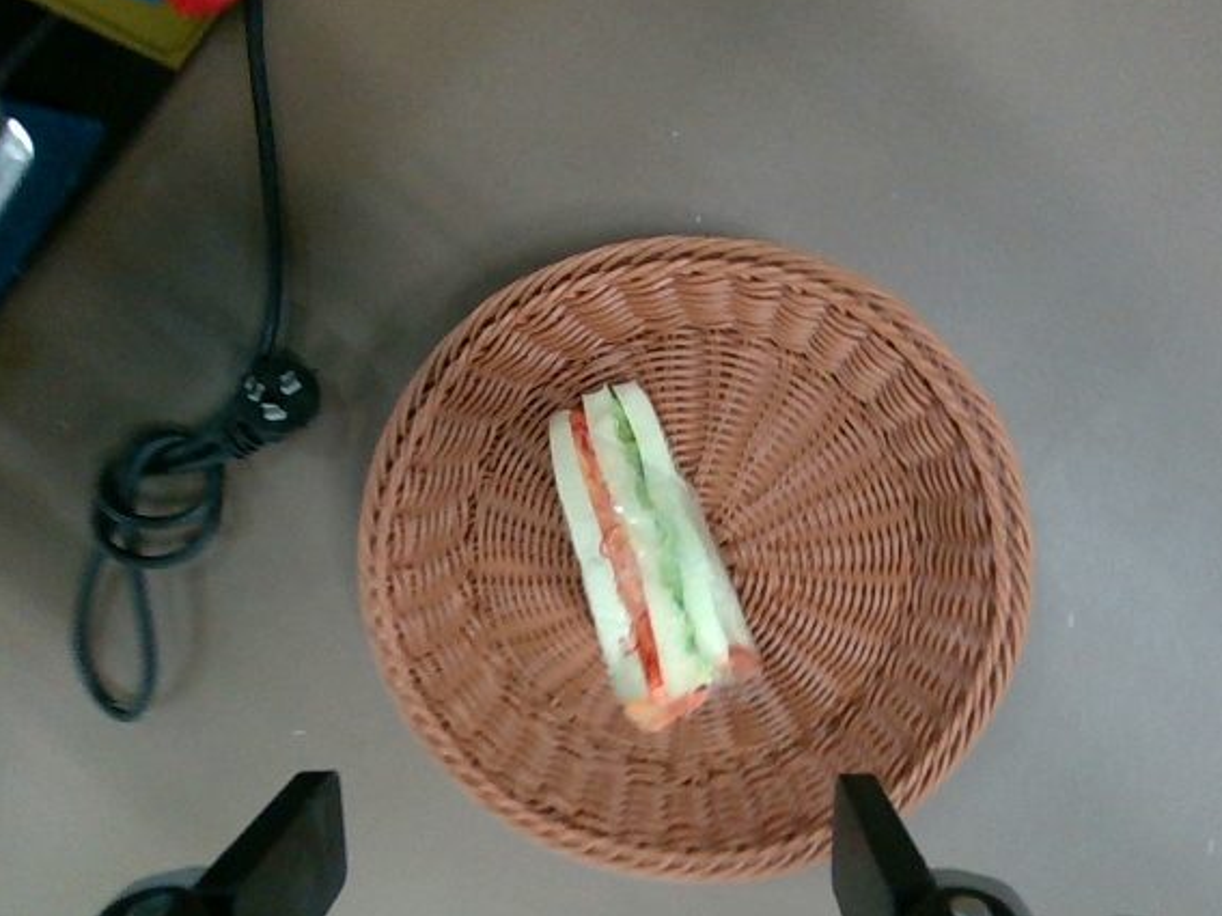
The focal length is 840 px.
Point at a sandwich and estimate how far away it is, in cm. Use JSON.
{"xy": [647, 563], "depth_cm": 32.2}
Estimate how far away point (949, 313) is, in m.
0.385
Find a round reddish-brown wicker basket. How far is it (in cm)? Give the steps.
Location: (867, 419)
Endpoints: (358, 558), (1031, 558)
Size in pixels = 1031 - 358 = 673 px
True size ≈ 29.4 cm
Distance = focal length · true size / size in pixels = 840 · 29.4 / 673 = 36.7 cm
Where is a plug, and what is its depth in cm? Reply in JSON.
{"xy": [279, 395], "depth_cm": 39.0}
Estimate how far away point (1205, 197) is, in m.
0.368
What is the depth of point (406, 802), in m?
0.462
